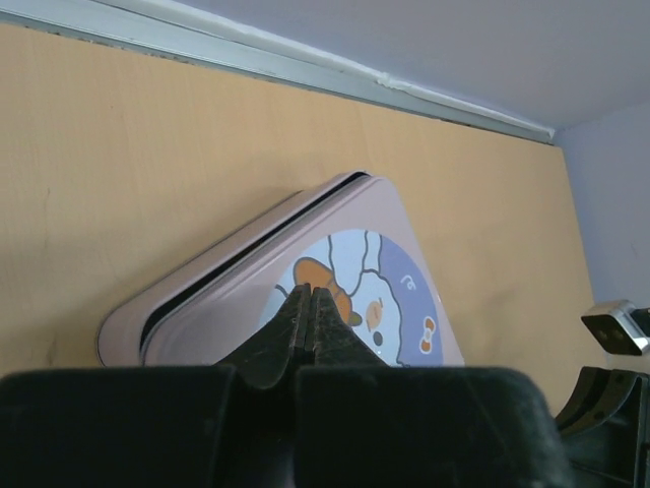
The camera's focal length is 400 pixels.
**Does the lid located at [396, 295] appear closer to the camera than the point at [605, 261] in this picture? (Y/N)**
Y

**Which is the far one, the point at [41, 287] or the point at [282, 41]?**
the point at [282, 41]

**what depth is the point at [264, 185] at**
roughly 27.4 cm

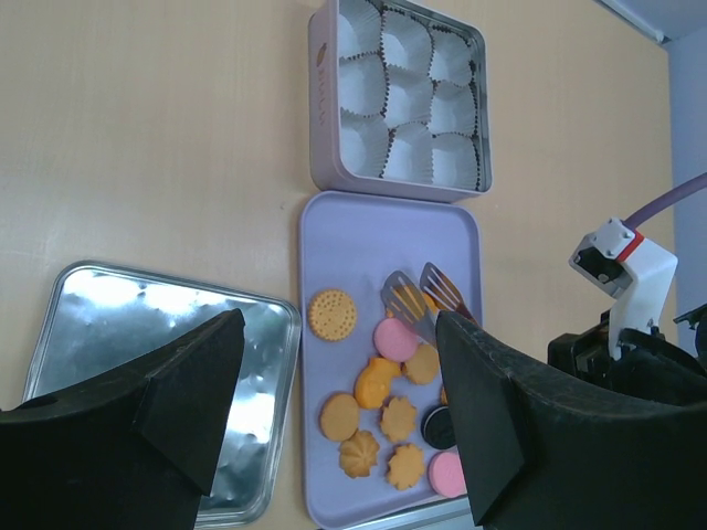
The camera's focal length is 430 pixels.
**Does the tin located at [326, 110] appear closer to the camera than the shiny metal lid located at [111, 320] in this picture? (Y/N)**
N

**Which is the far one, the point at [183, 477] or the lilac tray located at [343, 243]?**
the lilac tray located at [343, 243]

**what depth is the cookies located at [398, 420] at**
roughly 42.2 cm

